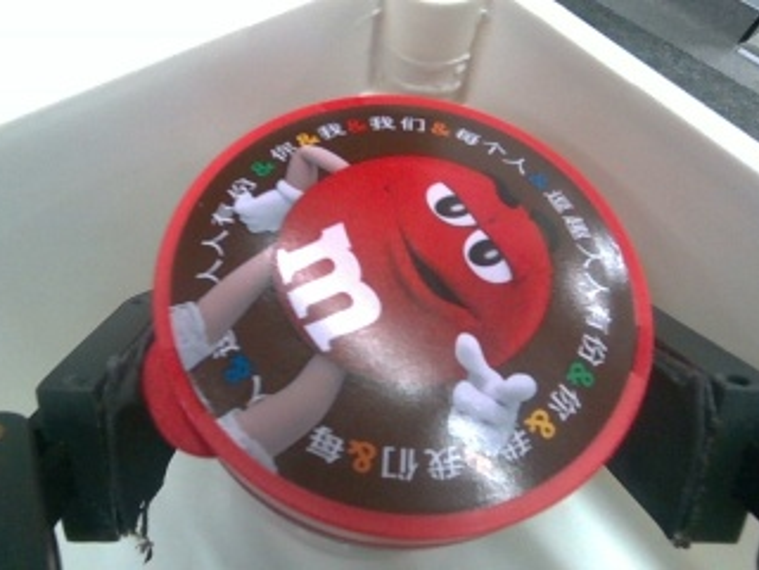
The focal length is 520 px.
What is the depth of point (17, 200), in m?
0.082
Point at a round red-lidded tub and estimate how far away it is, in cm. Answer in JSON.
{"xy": [399, 362], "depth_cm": 5.5}
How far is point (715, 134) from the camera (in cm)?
7.1
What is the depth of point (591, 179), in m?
0.090
